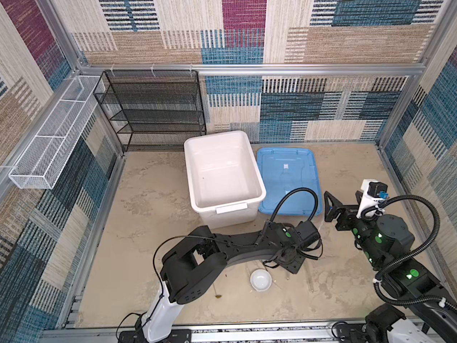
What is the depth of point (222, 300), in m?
0.82
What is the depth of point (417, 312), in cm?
52.1
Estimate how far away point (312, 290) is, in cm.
83.3
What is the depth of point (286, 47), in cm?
93.9
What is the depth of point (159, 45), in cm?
91.5
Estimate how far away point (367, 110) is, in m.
1.17
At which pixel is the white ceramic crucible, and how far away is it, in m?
(260, 279), 0.844 m
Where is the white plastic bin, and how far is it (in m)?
(226, 188), 1.070 m
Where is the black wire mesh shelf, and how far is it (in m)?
(147, 110), 1.123 m
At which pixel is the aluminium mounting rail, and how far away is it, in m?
(316, 341), 0.761 m
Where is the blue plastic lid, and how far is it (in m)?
(279, 171), 1.139 m
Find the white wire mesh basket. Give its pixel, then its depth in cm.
(74, 103), 89.7 cm
